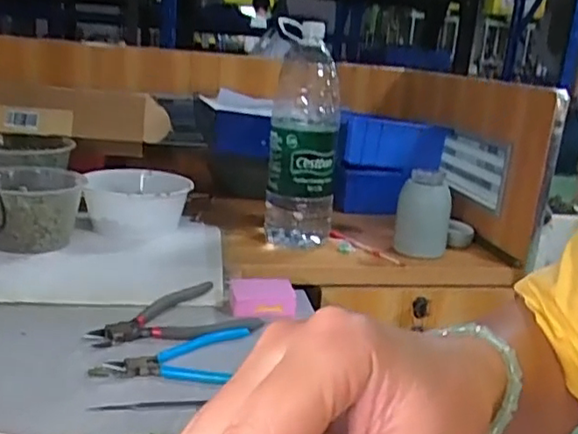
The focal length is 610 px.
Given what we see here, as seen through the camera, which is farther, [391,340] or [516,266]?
[516,266]

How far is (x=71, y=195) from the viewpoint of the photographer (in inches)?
31.49

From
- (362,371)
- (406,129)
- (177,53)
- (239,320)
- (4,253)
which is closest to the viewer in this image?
(362,371)

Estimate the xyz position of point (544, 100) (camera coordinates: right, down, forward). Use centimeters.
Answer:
(37.2, -17.0, 88.4)

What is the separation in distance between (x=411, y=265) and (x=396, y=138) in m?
0.29

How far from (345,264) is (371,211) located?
0.984ft

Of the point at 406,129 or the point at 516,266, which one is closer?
the point at 516,266

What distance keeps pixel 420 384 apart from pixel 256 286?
0.53 metres

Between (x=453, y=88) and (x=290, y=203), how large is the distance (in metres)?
0.44

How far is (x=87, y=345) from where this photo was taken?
602mm

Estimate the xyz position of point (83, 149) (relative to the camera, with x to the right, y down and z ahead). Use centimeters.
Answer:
(-35.0, -11.5, 103.8)

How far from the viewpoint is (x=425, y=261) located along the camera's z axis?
92.2cm

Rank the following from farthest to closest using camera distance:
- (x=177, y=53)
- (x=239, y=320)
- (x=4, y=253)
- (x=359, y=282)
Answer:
1. (x=177, y=53)
2. (x=359, y=282)
3. (x=4, y=253)
4. (x=239, y=320)

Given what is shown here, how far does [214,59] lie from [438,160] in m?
0.58

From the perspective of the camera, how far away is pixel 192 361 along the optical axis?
602 mm

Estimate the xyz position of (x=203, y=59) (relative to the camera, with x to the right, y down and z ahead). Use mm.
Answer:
(-189, -350, 1350)

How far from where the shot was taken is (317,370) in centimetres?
17.4

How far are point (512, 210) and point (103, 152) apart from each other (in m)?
0.69

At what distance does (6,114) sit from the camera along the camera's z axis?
1.03m

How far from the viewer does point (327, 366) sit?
0.17 m

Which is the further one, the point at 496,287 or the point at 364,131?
the point at 364,131

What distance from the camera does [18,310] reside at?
26.41 inches

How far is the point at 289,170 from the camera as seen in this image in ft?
2.91
